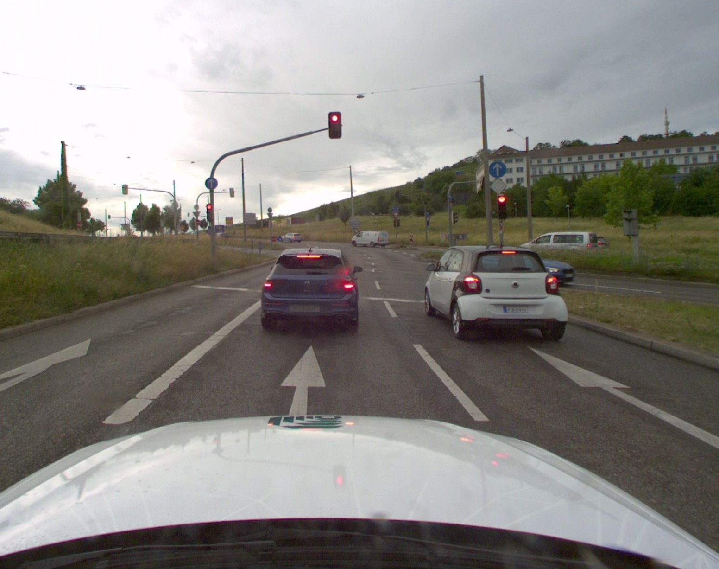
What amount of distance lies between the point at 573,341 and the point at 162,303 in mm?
8943

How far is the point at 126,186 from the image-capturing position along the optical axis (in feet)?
134

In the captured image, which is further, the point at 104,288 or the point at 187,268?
the point at 187,268

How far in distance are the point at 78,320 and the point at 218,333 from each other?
324 centimetres

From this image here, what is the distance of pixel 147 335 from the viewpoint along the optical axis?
7.23 m

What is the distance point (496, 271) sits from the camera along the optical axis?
7.43 m

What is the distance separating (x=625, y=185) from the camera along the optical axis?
138 ft

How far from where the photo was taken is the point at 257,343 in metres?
7.50

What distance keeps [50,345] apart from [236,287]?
8.53 meters

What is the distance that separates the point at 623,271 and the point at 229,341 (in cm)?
1977

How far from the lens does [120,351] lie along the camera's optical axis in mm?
6170

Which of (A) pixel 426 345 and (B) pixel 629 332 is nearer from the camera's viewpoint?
(A) pixel 426 345

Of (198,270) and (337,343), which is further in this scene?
(198,270)

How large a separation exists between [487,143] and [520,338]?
84.9ft

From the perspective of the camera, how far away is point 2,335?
6505mm

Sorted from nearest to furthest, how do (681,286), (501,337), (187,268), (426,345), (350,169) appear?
(426,345), (501,337), (187,268), (681,286), (350,169)

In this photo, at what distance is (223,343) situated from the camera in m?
6.91

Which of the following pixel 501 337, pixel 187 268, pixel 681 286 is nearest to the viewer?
pixel 501 337

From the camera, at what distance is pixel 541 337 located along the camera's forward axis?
7.75 m

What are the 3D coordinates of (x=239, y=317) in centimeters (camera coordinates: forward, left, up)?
(901, 250, -67)

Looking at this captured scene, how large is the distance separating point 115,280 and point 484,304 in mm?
9137

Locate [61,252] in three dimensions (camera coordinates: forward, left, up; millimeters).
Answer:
(10414, 7572, 773)

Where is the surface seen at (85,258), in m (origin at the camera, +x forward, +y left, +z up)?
(10.45, 6.91, 0.62)
